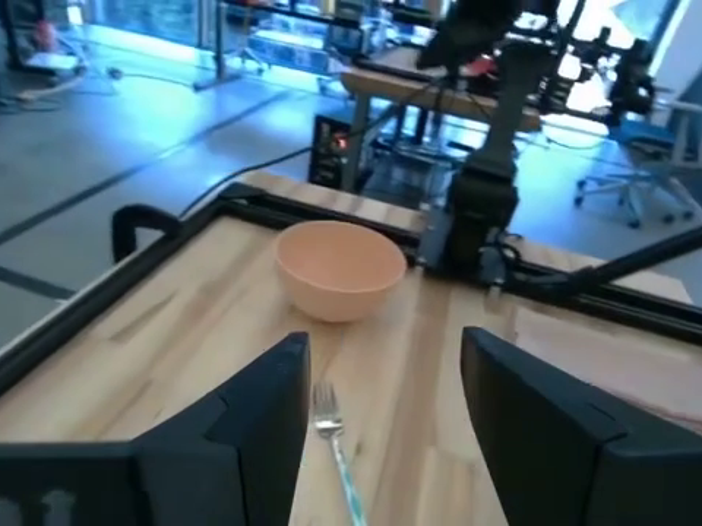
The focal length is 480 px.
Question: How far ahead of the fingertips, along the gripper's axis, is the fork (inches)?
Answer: about 10.4 in

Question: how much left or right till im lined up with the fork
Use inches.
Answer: 0.9 in to the left

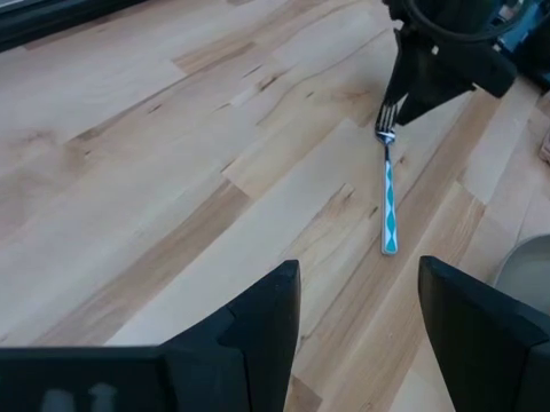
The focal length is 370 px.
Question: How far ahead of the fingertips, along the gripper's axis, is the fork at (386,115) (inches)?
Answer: about 12.6 in

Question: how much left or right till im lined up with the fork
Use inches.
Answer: 2.3 in to the right

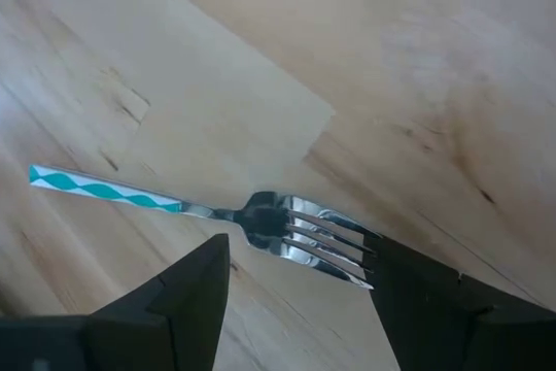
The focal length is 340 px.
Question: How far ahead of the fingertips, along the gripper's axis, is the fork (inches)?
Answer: about 0.4 in

